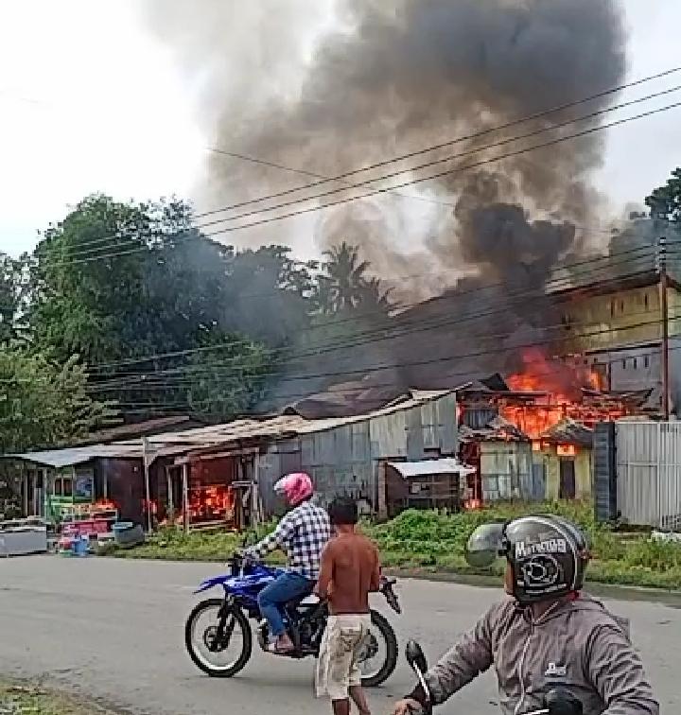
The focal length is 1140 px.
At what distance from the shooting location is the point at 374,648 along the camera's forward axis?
7.93 metres

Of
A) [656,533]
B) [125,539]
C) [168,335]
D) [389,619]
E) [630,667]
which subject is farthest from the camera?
[168,335]

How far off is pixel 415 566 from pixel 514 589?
14.8 meters

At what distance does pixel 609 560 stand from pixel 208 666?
8857 millimetres

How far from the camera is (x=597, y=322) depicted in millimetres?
44844

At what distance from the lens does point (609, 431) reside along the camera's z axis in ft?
68.8

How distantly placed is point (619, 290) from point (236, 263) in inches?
584

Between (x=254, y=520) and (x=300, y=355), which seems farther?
(x=300, y=355)

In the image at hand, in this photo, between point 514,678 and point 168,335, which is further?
point 168,335

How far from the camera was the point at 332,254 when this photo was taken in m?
47.6

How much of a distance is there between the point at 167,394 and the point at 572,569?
38772mm

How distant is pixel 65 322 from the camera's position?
132 ft

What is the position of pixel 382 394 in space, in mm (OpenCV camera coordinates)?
(1500, 1331, 40531)

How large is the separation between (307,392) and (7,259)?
16515 millimetres

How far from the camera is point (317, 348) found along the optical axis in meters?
44.6

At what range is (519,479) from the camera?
32188 millimetres

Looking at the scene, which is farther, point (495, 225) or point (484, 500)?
point (495, 225)

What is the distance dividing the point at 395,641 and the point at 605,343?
37515 millimetres

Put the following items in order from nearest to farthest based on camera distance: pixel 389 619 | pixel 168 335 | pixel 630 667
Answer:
pixel 630 667, pixel 389 619, pixel 168 335

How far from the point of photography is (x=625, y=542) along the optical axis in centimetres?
1738

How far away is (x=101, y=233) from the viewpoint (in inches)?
1539

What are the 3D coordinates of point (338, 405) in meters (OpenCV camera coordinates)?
(-0.08, 1.60, 38.22)

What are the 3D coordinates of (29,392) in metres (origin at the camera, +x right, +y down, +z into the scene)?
(-9.38, 1.07, 34.34)
